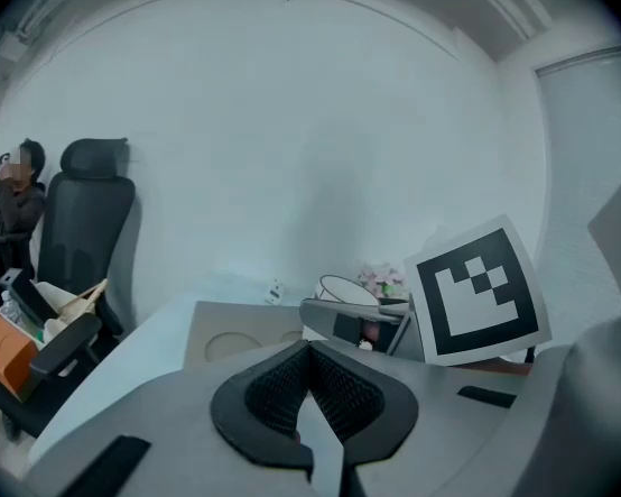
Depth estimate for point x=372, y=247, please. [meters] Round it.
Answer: 0.59 m
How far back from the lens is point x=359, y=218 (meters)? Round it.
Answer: 0.56 m
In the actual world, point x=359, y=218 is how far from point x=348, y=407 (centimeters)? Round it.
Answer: 55 cm
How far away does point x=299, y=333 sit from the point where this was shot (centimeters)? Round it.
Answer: 28 cm
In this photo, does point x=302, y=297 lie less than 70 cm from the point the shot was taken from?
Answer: yes
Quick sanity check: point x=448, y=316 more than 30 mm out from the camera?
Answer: yes
